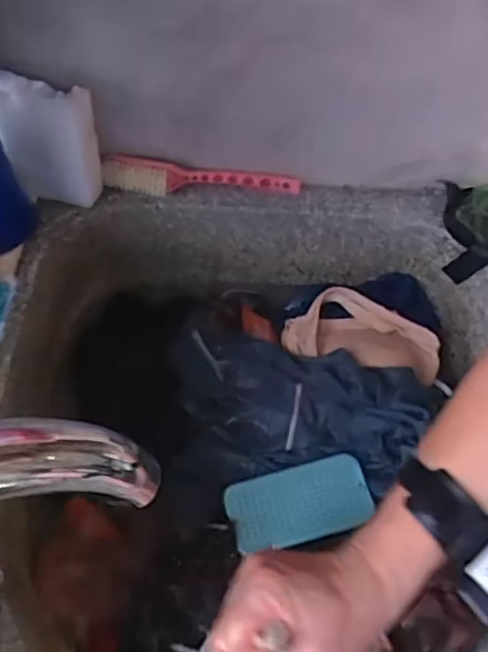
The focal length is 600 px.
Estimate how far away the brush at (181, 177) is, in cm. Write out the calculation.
Edges: (101, 168), (298, 194)
Actual span across the line of sight ≈ 22.0 cm
Apparent span = √((298 − 101)² + (194 − 168)²) = 199 px
Distance = focal length × actual span / apparent span = 600 × 22.0 / 199 = 66.3 cm
